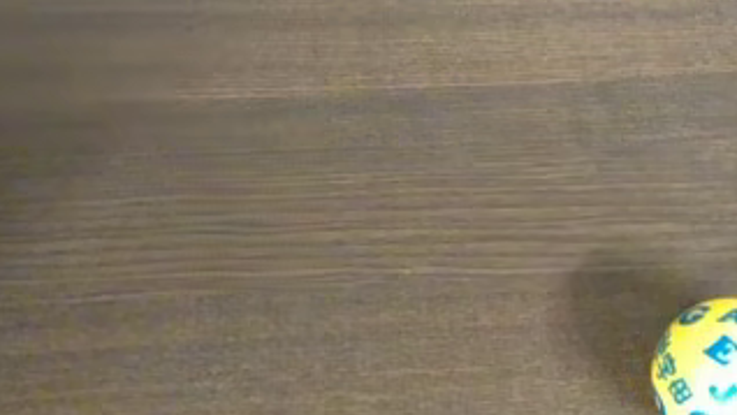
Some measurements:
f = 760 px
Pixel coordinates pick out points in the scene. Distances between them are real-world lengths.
Prompt: Report the point-to-point distance between the point at (404, 279) and the point at (186, 374). Reply in plain English.
Response: A string stretched from the point at (404, 279) to the point at (186, 374) would measure 112 mm.

Prompt: Estimate how far from the lens the point at (404, 279) is. Reply in plain English.
Response: The point at (404, 279) appears at a camera distance of 367 mm.

Prompt: Depth to the point at (508, 237), please. Reply in plain English.
Response: The point at (508, 237) appears at a camera distance of 367 mm.

